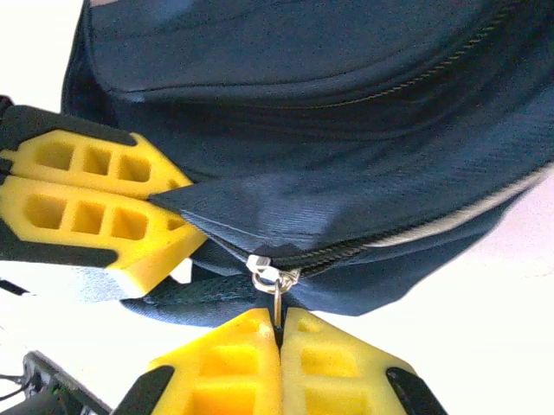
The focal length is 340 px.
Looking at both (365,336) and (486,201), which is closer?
(486,201)

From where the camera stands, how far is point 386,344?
0.201 meters

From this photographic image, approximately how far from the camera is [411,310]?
192mm

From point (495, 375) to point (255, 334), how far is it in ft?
0.531

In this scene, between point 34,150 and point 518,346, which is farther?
point 518,346

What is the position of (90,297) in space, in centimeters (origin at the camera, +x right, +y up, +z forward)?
(-6.6, -3.2, 12.0)

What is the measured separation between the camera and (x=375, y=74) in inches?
4.61

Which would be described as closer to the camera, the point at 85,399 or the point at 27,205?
the point at 27,205

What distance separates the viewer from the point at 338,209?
9.0 cm

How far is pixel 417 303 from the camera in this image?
0.190 m

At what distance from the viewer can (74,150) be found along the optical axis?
0.367 feet

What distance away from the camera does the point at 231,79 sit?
0.453 feet

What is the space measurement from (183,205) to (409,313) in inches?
5.82

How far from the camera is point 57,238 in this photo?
97mm

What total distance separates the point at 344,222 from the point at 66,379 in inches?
18.59

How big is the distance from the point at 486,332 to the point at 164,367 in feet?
0.567

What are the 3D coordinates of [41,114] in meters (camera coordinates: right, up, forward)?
(-0.078, 0.031, 0.112)

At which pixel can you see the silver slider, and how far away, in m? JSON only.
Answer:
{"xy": [264, 270], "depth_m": 0.094}
